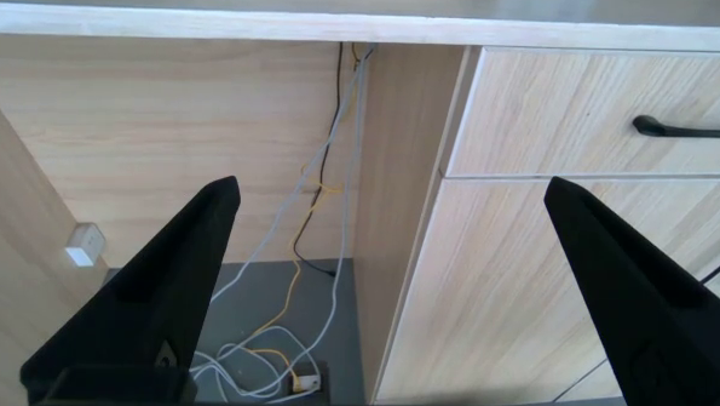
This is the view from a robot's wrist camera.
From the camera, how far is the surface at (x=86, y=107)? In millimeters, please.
852mm
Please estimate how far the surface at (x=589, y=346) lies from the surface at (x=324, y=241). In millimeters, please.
760mm
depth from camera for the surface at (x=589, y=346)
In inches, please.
27.1in
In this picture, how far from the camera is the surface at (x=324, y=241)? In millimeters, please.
1228mm
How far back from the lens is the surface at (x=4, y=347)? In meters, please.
0.842m
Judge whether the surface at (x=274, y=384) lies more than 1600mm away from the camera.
no
